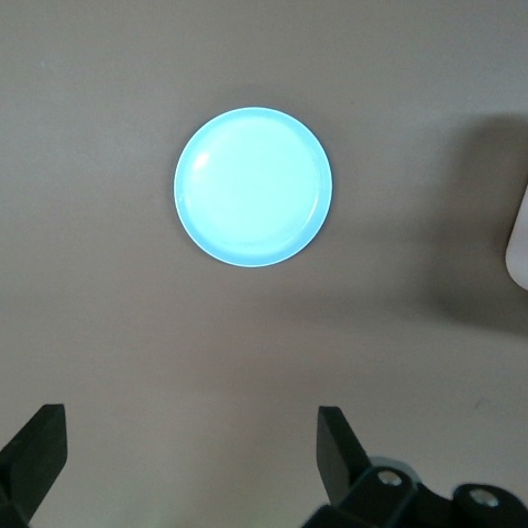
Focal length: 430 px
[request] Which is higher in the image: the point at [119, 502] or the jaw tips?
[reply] The jaw tips.
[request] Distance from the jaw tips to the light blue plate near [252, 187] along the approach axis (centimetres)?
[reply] 36.2 cm.
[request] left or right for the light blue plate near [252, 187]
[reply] Right.
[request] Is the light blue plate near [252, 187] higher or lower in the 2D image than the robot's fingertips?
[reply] Higher.
